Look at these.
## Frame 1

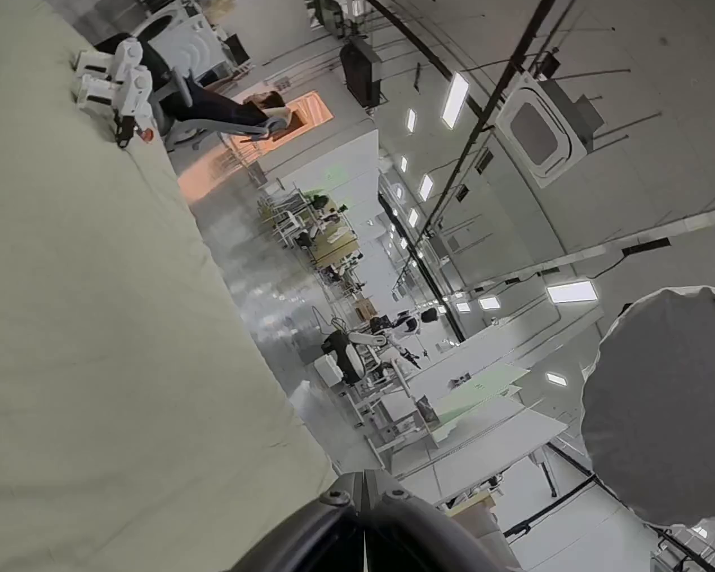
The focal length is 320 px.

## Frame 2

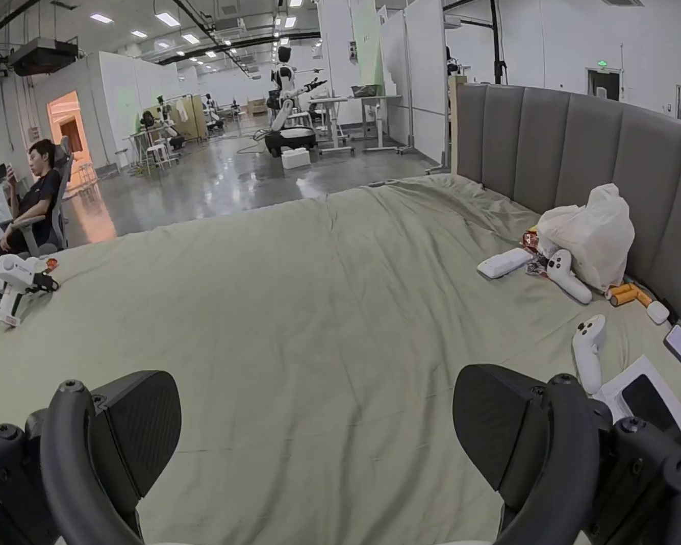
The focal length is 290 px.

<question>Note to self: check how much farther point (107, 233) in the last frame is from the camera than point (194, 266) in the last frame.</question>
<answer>5.2 ft</answer>
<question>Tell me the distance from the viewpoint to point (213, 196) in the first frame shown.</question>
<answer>10.8 ft</answer>
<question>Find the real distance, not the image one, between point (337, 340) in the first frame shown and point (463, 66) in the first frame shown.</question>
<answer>15.9 ft</answer>
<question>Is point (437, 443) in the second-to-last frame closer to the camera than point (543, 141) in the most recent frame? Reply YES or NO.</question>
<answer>NO</answer>
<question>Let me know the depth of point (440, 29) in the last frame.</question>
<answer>5.8 ft</answer>
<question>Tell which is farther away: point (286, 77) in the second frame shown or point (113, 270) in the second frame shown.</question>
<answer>point (286, 77) in the second frame shown</answer>
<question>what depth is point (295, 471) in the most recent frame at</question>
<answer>0.9 ft</answer>
